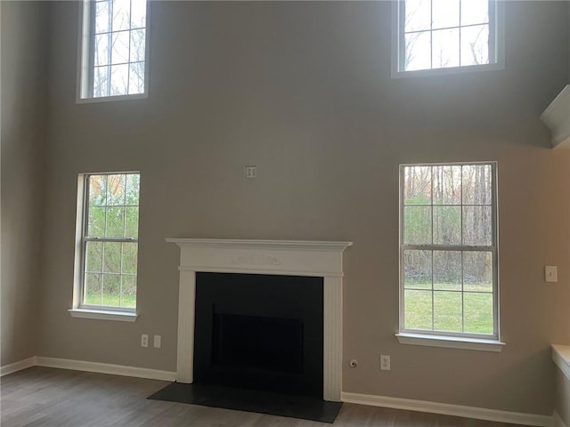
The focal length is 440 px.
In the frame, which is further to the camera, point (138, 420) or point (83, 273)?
point (83, 273)

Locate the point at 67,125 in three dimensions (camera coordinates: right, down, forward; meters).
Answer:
(-2.36, -0.95, 4.75)

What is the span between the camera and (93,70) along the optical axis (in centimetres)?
481

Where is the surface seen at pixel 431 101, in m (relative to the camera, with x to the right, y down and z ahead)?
(1.22, -0.93, 3.64)

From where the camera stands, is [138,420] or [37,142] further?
[37,142]

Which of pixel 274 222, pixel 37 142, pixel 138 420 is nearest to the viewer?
pixel 138 420

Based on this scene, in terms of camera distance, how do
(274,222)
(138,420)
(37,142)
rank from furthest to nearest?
(37,142) → (274,222) → (138,420)

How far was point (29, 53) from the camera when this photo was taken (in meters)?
4.64

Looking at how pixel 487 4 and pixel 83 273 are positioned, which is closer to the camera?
pixel 487 4

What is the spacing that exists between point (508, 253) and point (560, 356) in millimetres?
800

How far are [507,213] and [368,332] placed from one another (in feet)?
4.82

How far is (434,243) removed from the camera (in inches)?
145

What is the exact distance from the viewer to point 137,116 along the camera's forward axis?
4484mm

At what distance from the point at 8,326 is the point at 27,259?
0.69 m

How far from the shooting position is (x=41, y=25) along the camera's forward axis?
4.76 meters

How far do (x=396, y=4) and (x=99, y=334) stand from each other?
4.25m

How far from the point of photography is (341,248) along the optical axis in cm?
373

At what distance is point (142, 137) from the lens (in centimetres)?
446

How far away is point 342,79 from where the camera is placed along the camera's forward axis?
387 cm

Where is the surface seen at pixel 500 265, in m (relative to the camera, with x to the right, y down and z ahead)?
(1.70, 0.41, 3.43)

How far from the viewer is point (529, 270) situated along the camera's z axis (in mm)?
3371

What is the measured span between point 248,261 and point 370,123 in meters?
1.64

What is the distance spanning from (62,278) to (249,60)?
3009 millimetres
